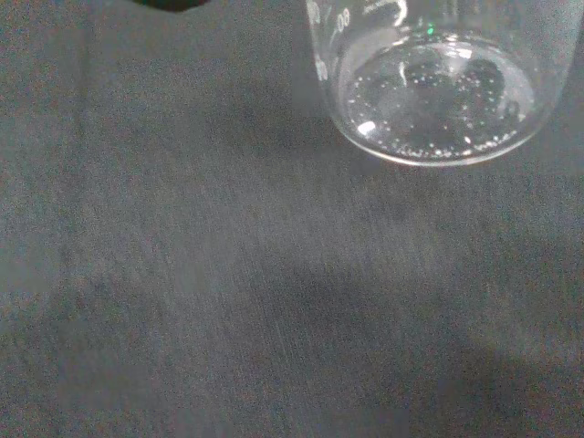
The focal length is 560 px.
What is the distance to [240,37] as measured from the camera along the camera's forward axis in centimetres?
24.0

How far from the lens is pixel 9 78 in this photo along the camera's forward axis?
0.650 ft

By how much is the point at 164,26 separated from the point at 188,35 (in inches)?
0.50

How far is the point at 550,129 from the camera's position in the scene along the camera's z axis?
21.7cm

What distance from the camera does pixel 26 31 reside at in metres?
0.221

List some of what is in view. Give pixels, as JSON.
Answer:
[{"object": "beaker", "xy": [430, 78]}]

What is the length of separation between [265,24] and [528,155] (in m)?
0.127

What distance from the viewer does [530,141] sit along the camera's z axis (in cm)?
20.9

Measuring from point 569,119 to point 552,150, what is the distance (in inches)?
1.09

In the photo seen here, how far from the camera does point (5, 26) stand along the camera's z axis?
0.222 m

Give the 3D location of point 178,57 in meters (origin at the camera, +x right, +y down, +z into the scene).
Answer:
(-0.047, -0.065, 0.225)

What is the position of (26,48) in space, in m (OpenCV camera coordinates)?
(-0.101, -0.065, 0.213)

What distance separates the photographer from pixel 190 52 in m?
0.228

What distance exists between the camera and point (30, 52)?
0.212m
